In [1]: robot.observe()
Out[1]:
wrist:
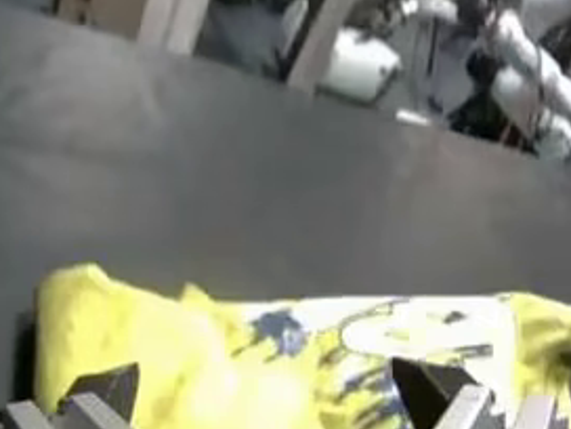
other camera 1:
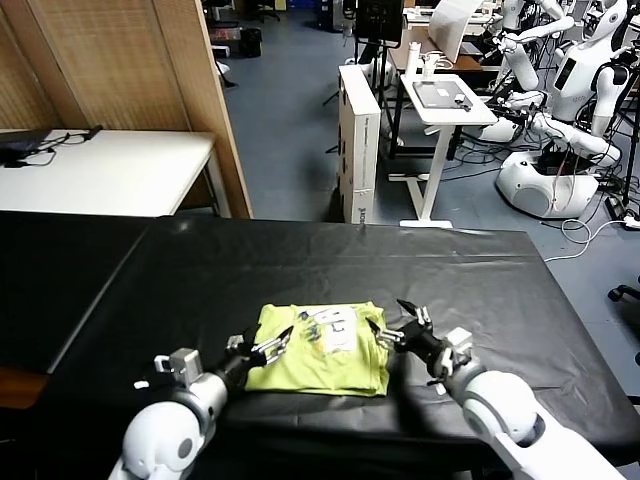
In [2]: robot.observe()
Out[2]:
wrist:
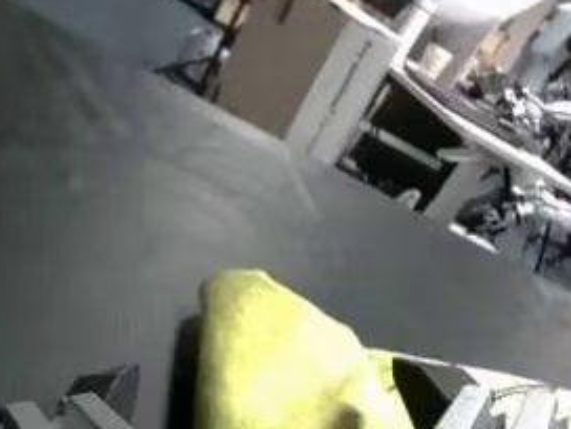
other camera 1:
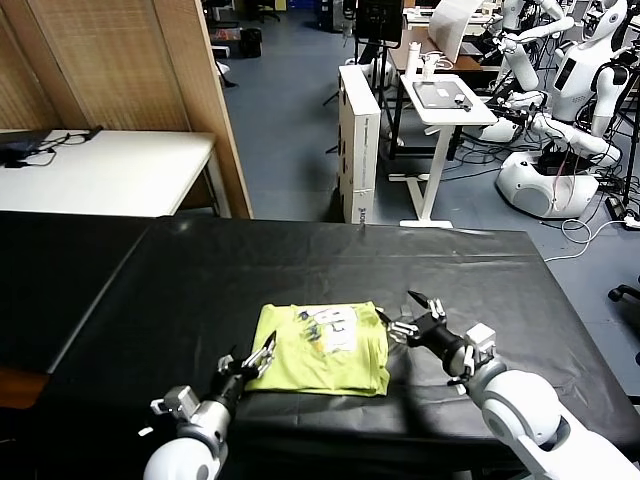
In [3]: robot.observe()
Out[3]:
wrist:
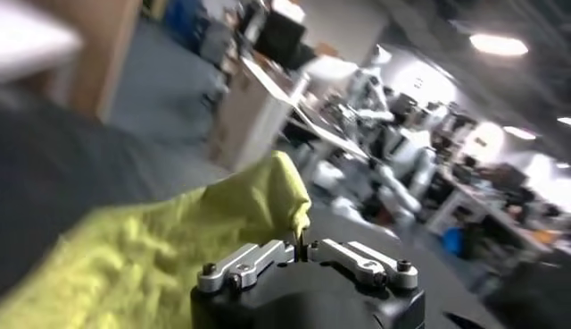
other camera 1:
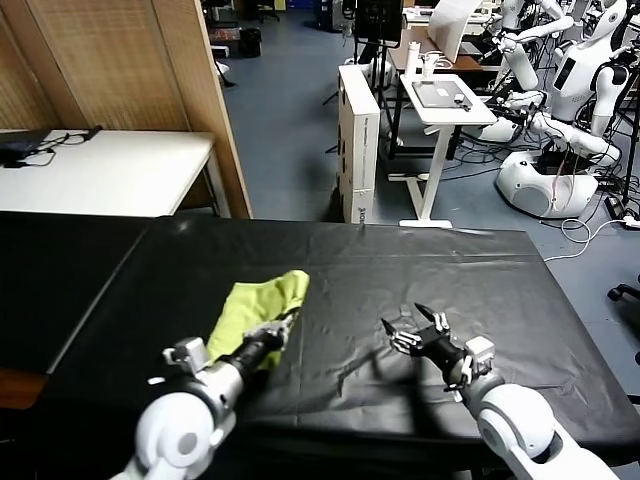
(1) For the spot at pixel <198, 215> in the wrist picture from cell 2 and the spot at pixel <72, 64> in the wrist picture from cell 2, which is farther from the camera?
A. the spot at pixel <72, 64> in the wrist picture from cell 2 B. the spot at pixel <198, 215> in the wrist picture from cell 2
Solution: A
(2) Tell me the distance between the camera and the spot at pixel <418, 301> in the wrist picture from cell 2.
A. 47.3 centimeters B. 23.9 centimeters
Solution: A
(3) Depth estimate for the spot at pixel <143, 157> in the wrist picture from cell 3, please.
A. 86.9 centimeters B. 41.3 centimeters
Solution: B
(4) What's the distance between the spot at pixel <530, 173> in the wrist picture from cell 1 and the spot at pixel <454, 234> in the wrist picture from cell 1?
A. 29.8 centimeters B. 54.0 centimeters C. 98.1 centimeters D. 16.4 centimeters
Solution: A
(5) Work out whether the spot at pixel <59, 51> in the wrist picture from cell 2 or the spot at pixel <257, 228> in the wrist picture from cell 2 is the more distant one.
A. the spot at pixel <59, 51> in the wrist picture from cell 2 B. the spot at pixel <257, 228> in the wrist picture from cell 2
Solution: A
